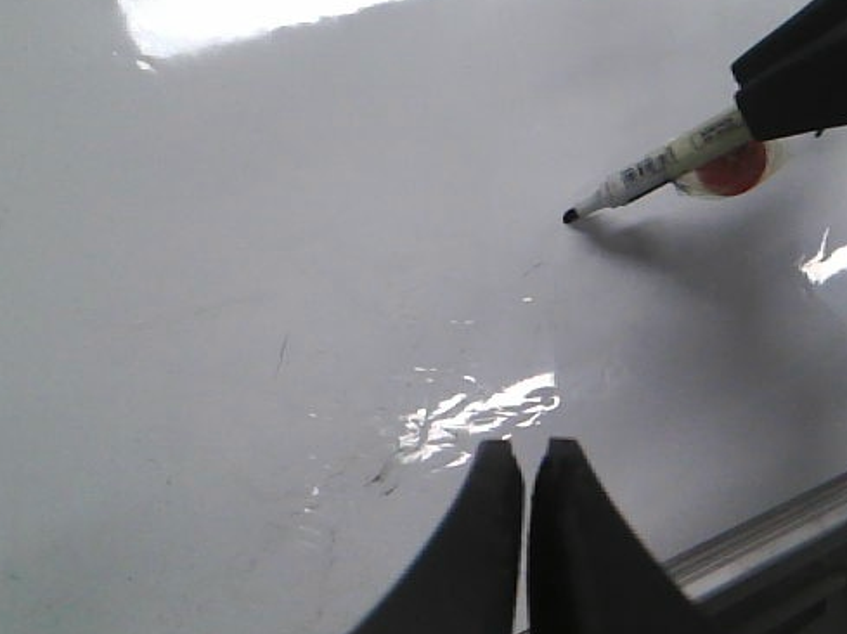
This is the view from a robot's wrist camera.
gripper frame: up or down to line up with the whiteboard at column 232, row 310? down
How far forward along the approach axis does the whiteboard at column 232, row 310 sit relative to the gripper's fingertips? roughly 18.2 centimeters
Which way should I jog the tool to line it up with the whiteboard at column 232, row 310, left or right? left
